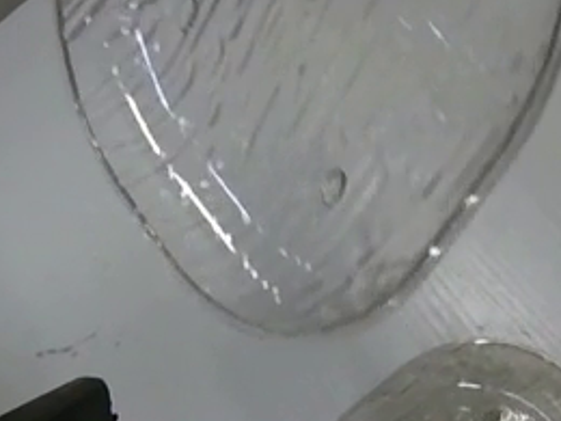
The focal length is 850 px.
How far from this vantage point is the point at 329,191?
0.17m

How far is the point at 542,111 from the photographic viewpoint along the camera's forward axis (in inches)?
16.67

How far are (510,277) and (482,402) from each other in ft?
0.20

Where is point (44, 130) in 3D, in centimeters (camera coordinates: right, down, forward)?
(-15.0, -5.0, 57.4)

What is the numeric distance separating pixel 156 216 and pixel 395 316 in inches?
8.73

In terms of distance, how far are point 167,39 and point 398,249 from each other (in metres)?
0.09

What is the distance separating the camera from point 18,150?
0.58 m

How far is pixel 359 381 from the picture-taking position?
0.40 meters

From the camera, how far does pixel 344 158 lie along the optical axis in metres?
0.16

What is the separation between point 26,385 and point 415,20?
1.320ft

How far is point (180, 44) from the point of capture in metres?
0.21

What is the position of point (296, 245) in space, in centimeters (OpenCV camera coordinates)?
(0.4, 0.7, 17.3)

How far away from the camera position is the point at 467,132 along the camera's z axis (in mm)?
139

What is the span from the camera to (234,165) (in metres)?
0.19

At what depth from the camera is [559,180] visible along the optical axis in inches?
15.81

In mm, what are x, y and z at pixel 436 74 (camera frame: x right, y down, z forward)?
(26, -23, 142)

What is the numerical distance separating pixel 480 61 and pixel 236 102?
0.239 feet
